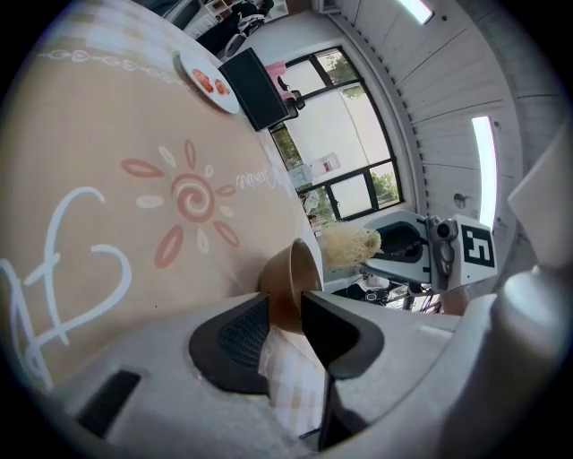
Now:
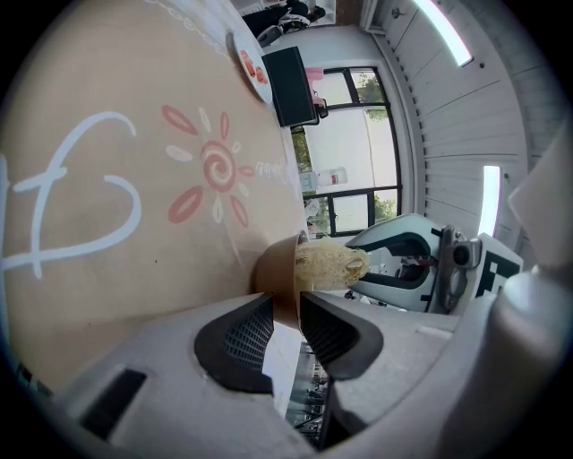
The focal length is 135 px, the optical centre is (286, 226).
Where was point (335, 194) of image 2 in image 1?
[331, 181]
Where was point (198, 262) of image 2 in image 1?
[195, 296]
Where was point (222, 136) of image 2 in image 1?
[190, 166]
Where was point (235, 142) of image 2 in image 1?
[207, 166]
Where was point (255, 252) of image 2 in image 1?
[255, 268]
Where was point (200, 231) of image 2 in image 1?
[190, 267]
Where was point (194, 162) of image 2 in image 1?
[167, 203]
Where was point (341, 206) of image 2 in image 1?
[340, 191]
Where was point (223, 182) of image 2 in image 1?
[202, 211]
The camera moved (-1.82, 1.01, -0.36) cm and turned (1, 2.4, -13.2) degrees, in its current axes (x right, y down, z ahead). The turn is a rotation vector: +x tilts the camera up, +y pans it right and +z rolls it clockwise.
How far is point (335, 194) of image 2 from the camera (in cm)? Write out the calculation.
In image 1: (331, 181)
Lens distortion: small
Without the rotation = (331, 181) rotated by (-1, -2.4, 13.2) degrees = (333, 195)
Disparity in x = 333 - 335 = -2 px, too small to triangulate
Estimated depth ~ 270.2 cm
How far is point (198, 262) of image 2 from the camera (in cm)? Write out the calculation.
In image 1: (195, 296)
Lens distortion: too large to triangulate
Estimated depth ~ 7.6 cm
